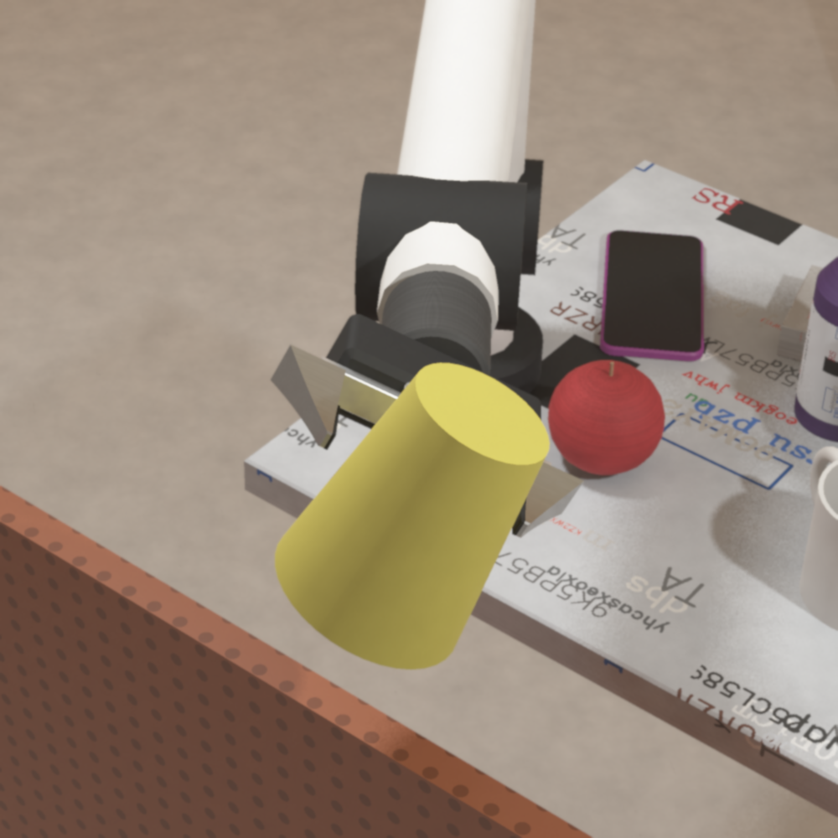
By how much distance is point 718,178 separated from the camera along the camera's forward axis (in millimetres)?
3344

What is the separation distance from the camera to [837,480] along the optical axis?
131.5 cm

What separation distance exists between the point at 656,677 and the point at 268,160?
7.185ft

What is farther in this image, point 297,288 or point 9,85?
point 9,85

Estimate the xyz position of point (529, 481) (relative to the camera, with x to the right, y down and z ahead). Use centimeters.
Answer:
(4.6, 2.6, 87.3)

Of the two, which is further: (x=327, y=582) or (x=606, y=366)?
(x=606, y=366)

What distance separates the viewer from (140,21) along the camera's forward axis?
3.70 meters

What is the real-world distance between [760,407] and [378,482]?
0.66m

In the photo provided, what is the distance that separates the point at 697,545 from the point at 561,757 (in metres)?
1.06

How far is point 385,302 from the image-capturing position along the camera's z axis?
1.04 meters

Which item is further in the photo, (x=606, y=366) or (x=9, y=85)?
(x=9, y=85)

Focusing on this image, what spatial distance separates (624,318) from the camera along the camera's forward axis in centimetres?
154.6

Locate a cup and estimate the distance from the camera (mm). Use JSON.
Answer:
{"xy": [415, 519], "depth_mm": 865}

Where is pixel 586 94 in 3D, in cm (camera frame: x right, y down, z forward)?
(28.3, -54.9, 353.9)

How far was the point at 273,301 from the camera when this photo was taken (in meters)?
3.05

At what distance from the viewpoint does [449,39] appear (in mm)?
1161

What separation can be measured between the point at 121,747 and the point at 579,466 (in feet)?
1.33

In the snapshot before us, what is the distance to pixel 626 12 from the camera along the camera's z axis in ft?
12.37
